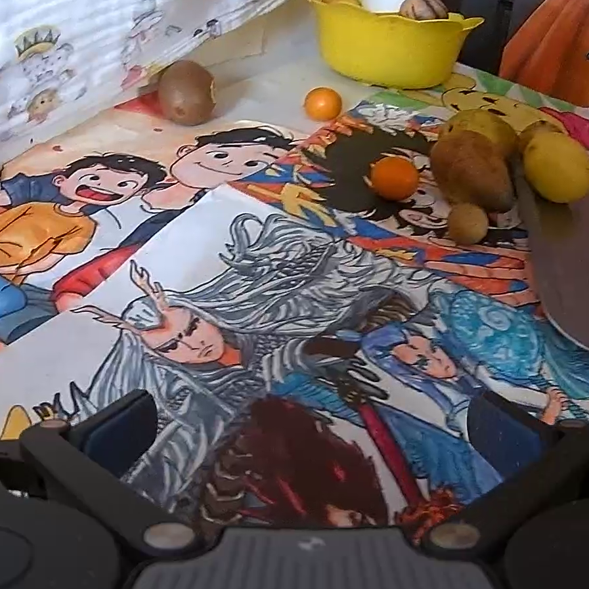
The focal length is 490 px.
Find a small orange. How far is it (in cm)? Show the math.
Position in the image: (393, 174)
Edges: (370, 178), (419, 178)
Size in pixels = 419 − 370 = 49 px
True size ≈ 3.4 cm
Distance from the camera = focal length × true size / size in pixels = 490 × 3.4 / 49 = 34.0 cm
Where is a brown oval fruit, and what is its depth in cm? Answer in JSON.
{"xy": [185, 85], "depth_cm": 38.1}
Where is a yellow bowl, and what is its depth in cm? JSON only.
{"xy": [390, 50], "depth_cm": 48.8}
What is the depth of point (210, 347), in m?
0.206
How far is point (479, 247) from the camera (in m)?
0.299
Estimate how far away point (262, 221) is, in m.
0.283
